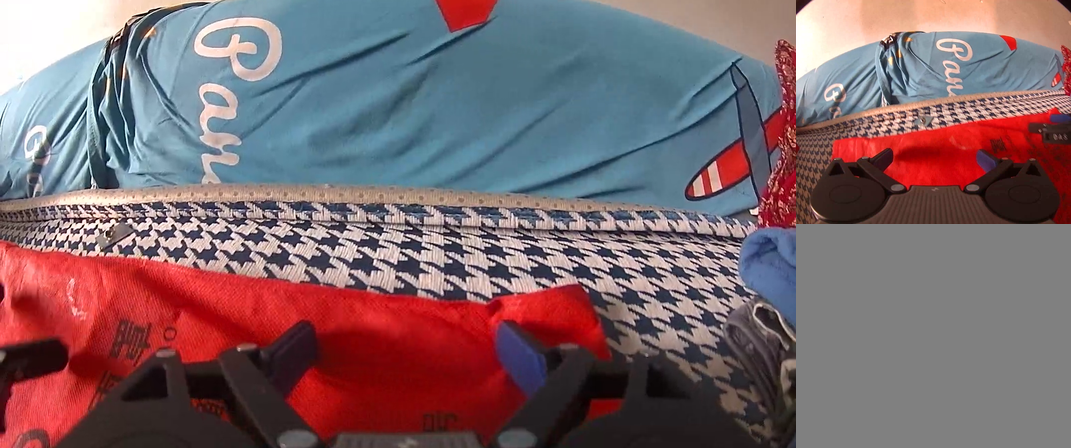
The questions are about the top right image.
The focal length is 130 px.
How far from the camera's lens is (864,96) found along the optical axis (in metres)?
0.27

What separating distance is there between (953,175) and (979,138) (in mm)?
62

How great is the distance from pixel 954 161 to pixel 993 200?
9.9cm

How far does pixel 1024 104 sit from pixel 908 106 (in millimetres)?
275

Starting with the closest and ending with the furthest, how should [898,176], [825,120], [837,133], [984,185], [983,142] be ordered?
[984,185]
[898,176]
[983,142]
[837,133]
[825,120]

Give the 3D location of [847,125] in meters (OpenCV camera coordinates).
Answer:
(-0.203, 0.015, 0.248)

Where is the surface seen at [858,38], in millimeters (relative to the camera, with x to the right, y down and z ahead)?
(-225, -239, 271)

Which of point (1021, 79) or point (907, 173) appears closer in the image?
point (907, 173)

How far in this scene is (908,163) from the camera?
0.484 ft

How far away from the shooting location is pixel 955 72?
0.27m

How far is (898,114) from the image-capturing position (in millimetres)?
255

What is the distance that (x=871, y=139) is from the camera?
6.63 inches

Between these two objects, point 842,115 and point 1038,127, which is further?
point 842,115

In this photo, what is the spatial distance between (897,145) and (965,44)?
0.850ft

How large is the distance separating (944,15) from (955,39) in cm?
11.5

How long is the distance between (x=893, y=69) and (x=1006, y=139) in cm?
25.1

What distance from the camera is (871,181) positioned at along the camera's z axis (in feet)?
0.20

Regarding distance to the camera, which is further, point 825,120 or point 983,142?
point 825,120

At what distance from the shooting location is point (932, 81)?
27.1 cm

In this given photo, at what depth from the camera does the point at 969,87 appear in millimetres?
283

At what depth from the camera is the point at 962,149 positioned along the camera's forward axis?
15.4 centimetres

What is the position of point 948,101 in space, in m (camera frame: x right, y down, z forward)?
(0.030, -0.037, 0.261)

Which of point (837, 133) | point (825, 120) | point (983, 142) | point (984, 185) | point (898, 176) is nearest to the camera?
point (984, 185)
